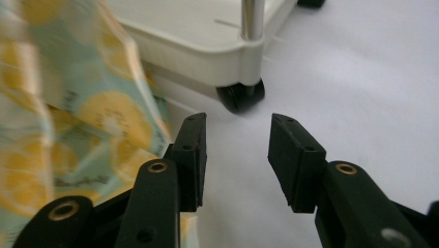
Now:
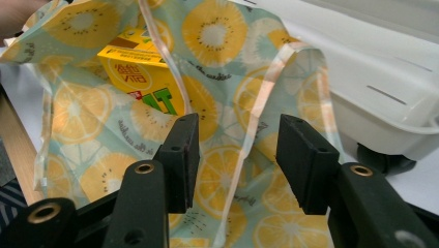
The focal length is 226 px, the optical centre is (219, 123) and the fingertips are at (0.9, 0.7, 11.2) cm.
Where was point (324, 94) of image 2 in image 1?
[120, 32]
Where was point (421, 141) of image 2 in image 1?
[240, 59]
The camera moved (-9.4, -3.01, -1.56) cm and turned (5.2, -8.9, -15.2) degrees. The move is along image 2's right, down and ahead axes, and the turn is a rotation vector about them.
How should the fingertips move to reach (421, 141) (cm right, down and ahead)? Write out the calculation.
Same point in image 1: (240, 59)
Lens distortion: small
Corrected for the turn = (240, 59) rotated by (-5.2, 8.9, 15.2) degrees = (289, 91)
Disparity in x = 289 − 421 = -132 px
Pixels from centre = 289 − 219 = 70 px
Depth = (focal length × move right − pixels from centre × move ahead) / disparity = (226 × (-9.4) − 70 × (-1.56)) / (-132) = (-2124.4 − (-109.2)) / (-132) = -2015.2 / (-132) = 15.3 cm
Right of the camera ≈ 13.9 cm
Down from the camera ≈ 1.2 cm
Offset = (right, down, depth) − fingertips = (13.9, 1.2, 15.3) − (0.9, 0.7, 11.2) = (13.0, 0.5, 4.1) cm
Would closing now pinch that exact spot? no
